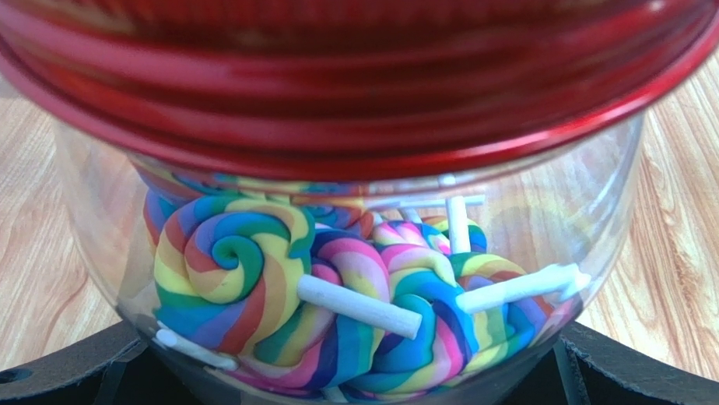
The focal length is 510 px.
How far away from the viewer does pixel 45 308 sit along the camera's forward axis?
149 millimetres

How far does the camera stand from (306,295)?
6.9cm

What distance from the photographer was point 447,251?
0.071m

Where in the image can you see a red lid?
[343, 44]

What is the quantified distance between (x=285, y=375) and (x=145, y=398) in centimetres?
3.4

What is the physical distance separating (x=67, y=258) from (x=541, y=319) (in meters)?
0.147

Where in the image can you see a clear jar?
[579,220]

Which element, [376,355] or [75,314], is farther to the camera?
[75,314]

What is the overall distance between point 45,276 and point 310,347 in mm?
126

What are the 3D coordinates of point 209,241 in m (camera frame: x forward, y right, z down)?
(0.071, -0.021, 0.006)

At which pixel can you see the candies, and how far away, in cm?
(240, 279), 7.0 cm

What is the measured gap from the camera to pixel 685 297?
0.503 feet

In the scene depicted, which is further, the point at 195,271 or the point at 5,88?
the point at 5,88

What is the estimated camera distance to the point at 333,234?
7.0cm

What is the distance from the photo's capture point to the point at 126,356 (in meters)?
0.084

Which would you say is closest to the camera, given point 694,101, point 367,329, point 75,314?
point 367,329

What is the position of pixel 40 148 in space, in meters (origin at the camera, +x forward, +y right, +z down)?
(0.188, -0.119, -0.020)

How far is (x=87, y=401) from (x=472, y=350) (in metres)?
0.055

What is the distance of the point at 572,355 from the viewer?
0.087 m

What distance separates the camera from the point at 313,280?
69 millimetres
